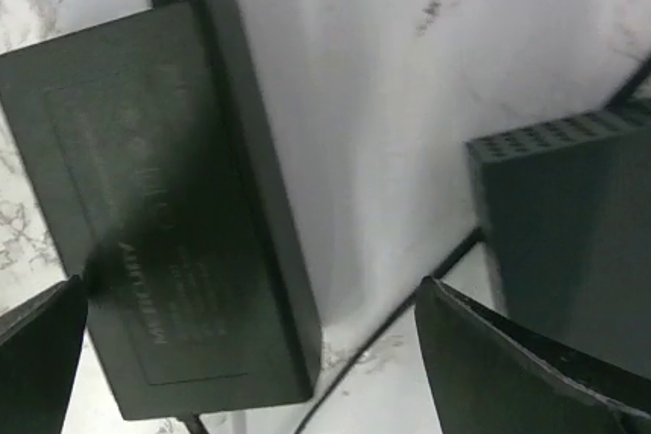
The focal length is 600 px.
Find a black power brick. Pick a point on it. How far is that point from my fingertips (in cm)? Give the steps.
Where the fingertips would meet: pixel (247, 298), depth ≈ 14.9 cm
Black power brick: pixel (134, 114), depth ≈ 13.6 cm
Ahead = object depth - fingertip depth = 13.6 - 14.9 = -1.3 cm
Right of the fingertips ≈ -2.6 cm
Down from the fingertips ≈ -4.4 cm
Total distance = sqrt(ahead^2 + right^2 + down^2) = sqrt((-1.3)^2 + (-2.6)^2 + (-4.4)^2) = 5.3 cm
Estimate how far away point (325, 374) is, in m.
0.194
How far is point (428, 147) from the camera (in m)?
0.163
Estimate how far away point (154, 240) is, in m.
0.147
